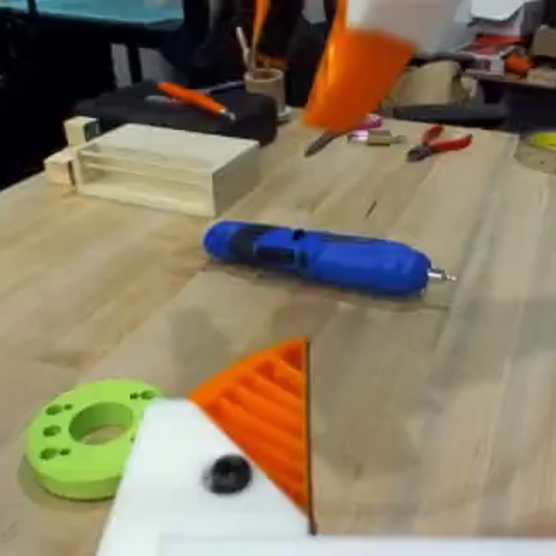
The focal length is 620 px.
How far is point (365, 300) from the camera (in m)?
0.533
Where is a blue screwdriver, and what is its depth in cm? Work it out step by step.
Position in the image: (373, 266)
Opposite edges: (203, 241), (454, 277)
Size in pixels = sqrt((454 - 203)**2 + (277 - 241)**2) = 254 px
Real size ~ 23.0 cm
Distance from the camera = focal length * real size / size in pixels = 620 * 23.0 / 254 = 56.1 cm
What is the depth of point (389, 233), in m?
0.640
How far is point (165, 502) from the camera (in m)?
0.128
